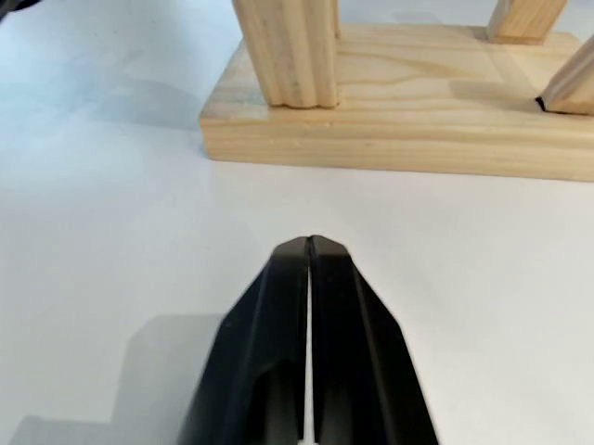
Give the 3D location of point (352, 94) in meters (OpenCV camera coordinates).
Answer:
(0.027, -0.077, 0.155)

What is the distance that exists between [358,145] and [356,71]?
55 millimetres

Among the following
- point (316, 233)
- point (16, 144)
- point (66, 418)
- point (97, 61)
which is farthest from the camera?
point (97, 61)

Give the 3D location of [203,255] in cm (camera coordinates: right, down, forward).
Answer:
(-4.4, 0.9, 12.5)

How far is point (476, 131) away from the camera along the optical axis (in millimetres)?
137

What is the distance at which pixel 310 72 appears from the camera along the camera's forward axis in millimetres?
131

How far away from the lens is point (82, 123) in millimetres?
180

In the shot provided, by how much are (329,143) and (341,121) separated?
0.040ft

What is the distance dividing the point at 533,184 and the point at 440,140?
5.6cm

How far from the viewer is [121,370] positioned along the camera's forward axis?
3.85 inches

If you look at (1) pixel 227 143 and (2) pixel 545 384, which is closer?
(2) pixel 545 384

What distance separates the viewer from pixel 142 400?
0.092 meters

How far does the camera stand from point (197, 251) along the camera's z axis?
0.413 ft

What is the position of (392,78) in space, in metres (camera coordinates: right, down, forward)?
(0.052, -0.091, 0.164)

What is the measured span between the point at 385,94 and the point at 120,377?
17.5cm

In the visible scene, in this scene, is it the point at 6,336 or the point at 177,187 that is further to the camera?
the point at 177,187

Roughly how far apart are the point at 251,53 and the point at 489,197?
134 millimetres

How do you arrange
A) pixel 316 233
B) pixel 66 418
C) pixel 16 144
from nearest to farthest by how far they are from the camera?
pixel 66 418 → pixel 316 233 → pixel 16 144

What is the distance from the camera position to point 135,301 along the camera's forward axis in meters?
0.112

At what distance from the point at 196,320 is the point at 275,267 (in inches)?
2.05

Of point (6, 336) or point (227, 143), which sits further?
point (227, 143)

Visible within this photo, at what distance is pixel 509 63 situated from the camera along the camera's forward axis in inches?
6.82

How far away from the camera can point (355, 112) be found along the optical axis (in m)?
0.145
